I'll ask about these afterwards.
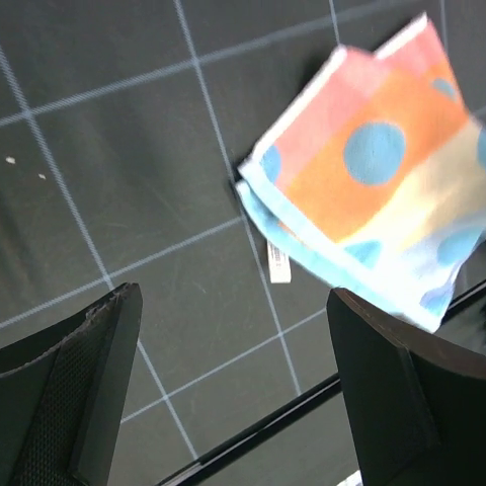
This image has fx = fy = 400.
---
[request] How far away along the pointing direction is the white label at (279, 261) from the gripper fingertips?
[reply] 10.6cm
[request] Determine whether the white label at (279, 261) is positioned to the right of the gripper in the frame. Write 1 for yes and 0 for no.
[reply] 1
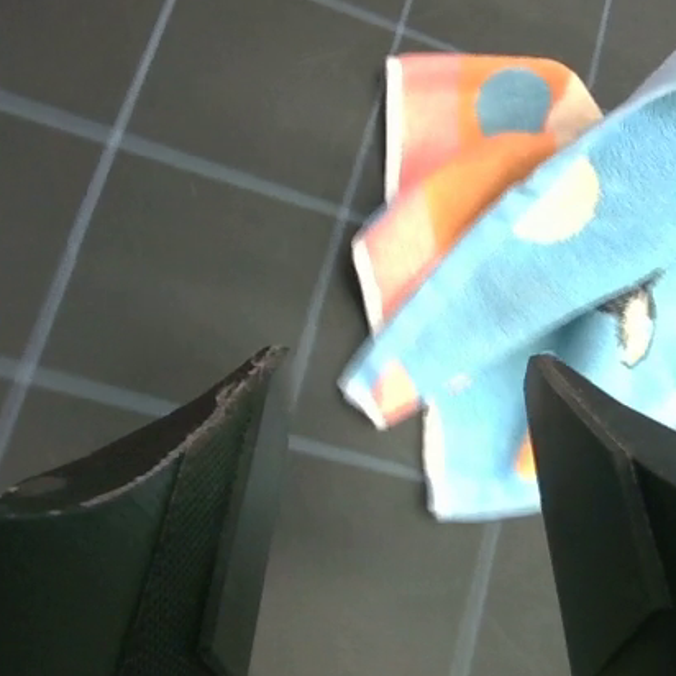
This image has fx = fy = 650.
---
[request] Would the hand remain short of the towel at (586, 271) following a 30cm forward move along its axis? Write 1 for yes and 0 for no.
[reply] 0
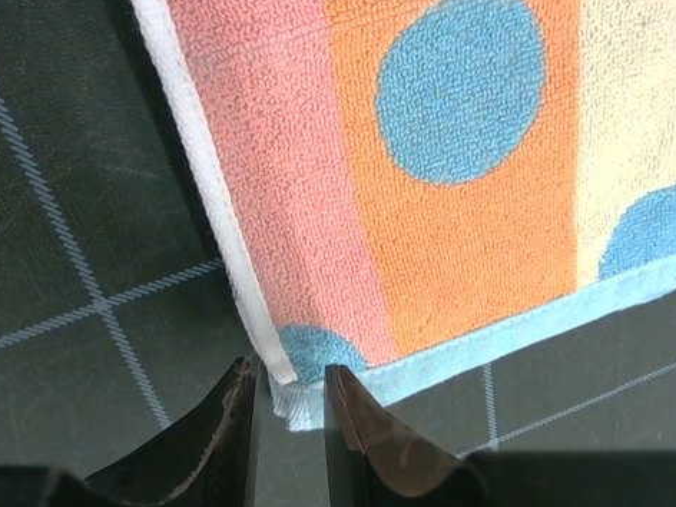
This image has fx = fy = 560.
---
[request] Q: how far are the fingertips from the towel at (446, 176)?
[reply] 6.5cm
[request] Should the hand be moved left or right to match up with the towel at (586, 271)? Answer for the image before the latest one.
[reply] right
